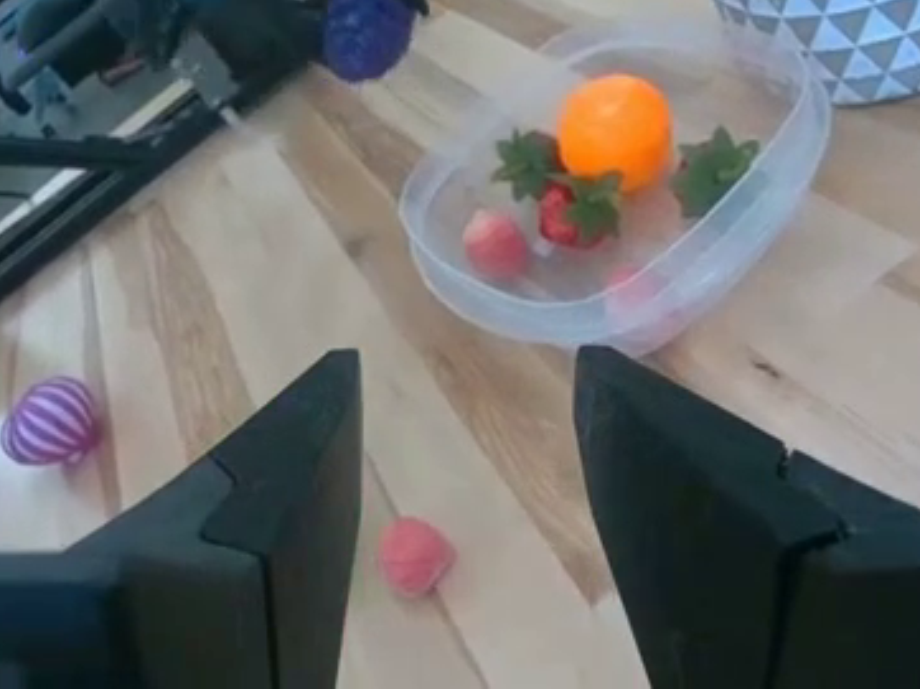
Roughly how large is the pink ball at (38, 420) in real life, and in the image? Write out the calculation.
Physical size: about 5.0 cm
Opposite edges: (6, 420), (95, 420)
Apparent size = 95 - 6 = 89 px
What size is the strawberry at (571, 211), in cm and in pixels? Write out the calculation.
Physical size: about 3.6 cm
Opposite edges: (540, 211), (618, 211)
Apparent size = 618 - 540 = 78 px
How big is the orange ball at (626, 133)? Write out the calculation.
Physical size: about 5.2 cm
Opposite edges: (557, 133), (672, 133)
Apparent size = 672 - 557 = 115 px
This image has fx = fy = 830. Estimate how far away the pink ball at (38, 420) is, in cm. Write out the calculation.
Depth = focal length * physical size / apparent size = 830 * 5.0 / 89 = 46.6 cm
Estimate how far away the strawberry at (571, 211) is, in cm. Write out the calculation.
Depth = focal length * physical size / apparent size = 830 * 3.6 / 78 = 38.3 cm
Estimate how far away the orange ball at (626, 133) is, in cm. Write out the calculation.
Depth = focal length * physical size / apparent size = 830 * 5.2 / 115 = 37.5 cm
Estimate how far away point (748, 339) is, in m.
0.314
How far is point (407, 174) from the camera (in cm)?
52.2
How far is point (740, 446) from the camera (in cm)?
7.5
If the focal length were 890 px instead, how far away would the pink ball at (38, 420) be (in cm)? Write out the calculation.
Depth = focal length * physical size / apparent size = 890 * 5.0 / 89 = 50.0 cm
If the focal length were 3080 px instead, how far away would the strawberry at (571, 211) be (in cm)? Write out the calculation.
Depth = focal length * physical size / apparent size = 3080 * 3.6 / 78 = 142.2 cm
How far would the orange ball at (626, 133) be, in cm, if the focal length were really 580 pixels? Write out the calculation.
Depth = focal length * physical size / apparent size = 580 * 5.2 / 115 = 26.2 cm
